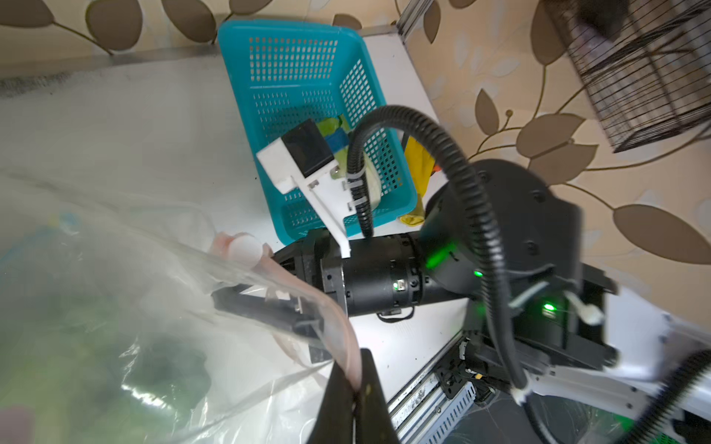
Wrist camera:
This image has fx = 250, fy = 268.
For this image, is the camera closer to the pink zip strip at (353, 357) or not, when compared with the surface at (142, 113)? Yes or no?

Yes.

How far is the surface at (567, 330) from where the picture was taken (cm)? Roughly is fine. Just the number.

17

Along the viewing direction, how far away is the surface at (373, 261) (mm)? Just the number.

179

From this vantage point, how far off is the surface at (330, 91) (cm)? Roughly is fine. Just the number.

55

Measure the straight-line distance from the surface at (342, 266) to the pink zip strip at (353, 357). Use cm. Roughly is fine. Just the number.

9

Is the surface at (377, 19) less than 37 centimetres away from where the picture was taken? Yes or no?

No.

